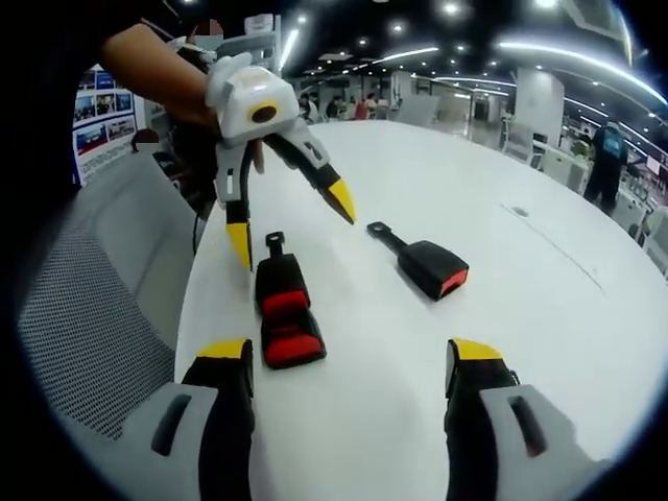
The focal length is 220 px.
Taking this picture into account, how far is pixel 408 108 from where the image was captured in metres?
1.472

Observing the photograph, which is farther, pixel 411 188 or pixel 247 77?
pixel 411 188

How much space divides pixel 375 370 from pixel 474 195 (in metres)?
0.426

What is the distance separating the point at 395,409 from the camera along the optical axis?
0.130 metres

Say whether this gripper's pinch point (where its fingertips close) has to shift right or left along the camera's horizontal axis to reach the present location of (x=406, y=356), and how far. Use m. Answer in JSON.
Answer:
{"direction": "right", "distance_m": 0.052}

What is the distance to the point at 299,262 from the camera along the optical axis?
0.907 ft

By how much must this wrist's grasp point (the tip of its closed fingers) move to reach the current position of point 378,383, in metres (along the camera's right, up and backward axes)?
(0.025, -0.048, -0.024)

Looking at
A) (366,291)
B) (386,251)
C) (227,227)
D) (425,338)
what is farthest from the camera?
(386,251)

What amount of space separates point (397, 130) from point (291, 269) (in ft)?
4.066

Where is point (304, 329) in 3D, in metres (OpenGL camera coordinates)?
(-0.030, -0.067, -0.167)

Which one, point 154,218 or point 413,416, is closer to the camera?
point 413,416

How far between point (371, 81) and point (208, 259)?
674.6cm

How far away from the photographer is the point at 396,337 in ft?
0.602

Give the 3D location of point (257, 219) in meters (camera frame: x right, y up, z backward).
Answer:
(-0.151, 0.047, -0.375)

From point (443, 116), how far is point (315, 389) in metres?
5.934

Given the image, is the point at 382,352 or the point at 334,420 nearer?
the point at 334,420

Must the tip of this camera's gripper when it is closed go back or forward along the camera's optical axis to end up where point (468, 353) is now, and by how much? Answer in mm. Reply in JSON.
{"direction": "back", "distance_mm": 50}

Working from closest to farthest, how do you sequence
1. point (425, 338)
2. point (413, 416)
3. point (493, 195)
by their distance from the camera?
1. point (413, 416)
2. point (425, 338)
3. point (493, 195)

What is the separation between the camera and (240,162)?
19.5 centimetres

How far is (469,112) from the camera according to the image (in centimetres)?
392.4

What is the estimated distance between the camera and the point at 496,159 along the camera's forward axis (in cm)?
72.0

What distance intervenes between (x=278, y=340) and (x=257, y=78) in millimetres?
220

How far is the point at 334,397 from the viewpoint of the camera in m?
0.143

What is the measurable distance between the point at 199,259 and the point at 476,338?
377 mm

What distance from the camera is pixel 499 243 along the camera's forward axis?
27.9cm

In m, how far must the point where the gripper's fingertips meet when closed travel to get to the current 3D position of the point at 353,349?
0.061

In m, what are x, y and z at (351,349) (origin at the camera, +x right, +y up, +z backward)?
(0.009, -0.090, -0.179)
